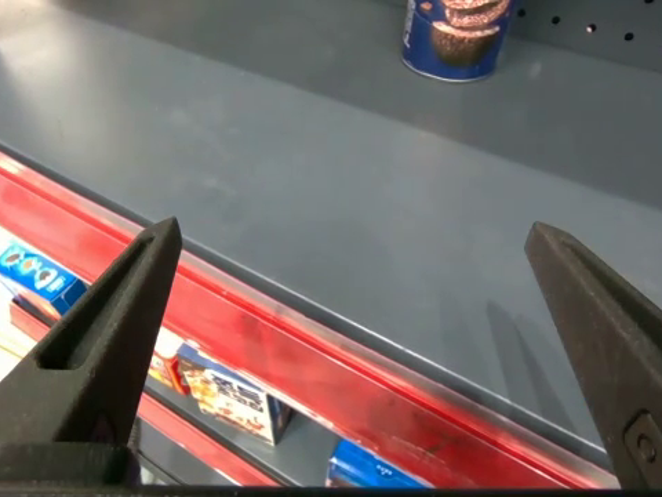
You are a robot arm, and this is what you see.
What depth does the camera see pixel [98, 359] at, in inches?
2.9 inches.
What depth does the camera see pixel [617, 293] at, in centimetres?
9.6 centimetres.
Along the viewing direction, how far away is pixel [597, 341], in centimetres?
9.3 centimetres.
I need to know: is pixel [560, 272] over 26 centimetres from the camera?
No.
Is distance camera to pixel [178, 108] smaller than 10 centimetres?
No.
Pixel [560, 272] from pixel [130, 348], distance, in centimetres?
9.7 centimetres.
